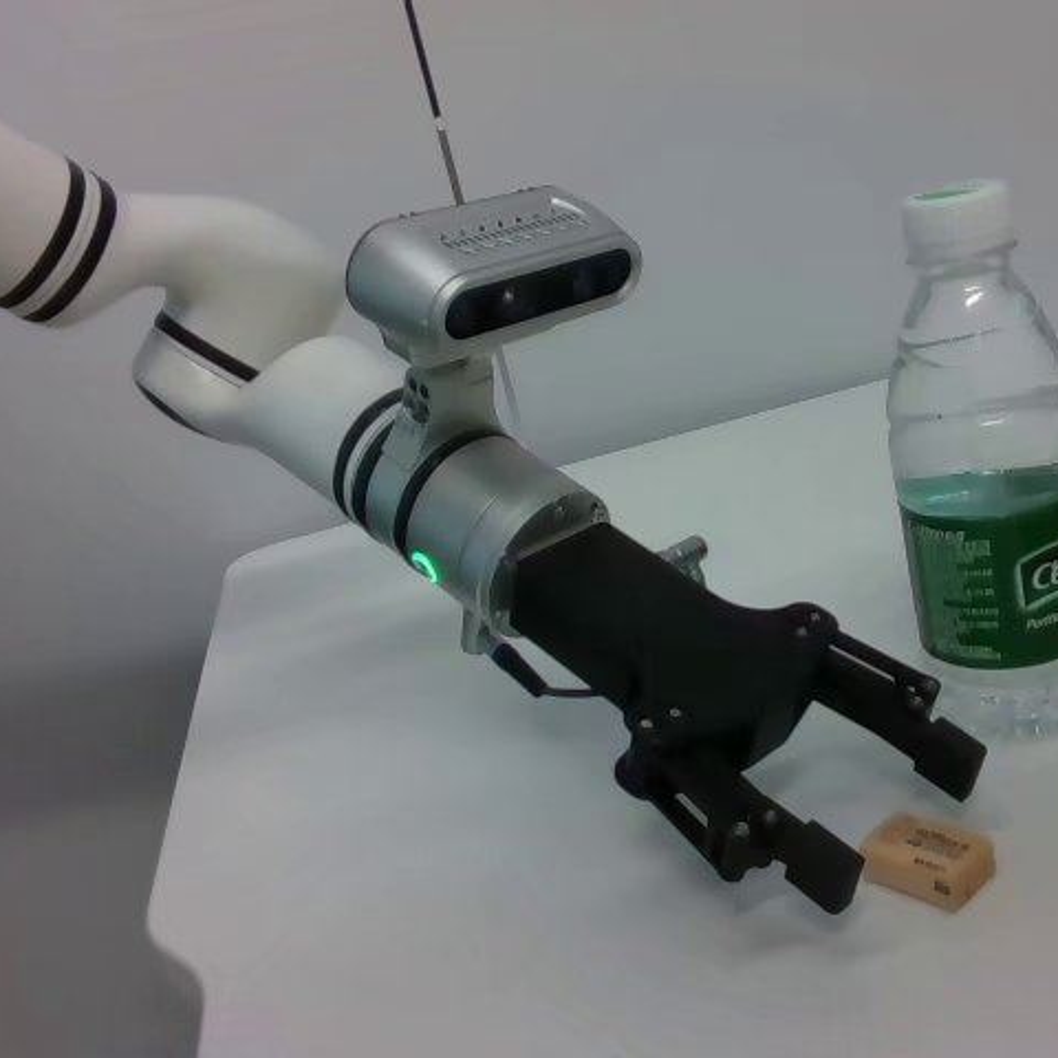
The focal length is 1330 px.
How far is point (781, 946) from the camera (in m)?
0.373
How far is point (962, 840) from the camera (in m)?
0.381
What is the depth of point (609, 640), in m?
0.394
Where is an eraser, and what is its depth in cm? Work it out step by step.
Location: (931, 862)
Edge pixels: (868, 836), (987, 882)
Apparent size = √((987 - 868)² + (882 - 836)²) = 128 px
Real size ≈ 3.6 cm
Depth = focal length × real size / apparent size = 1330 × 3.6 / 128 = 37.4 cm
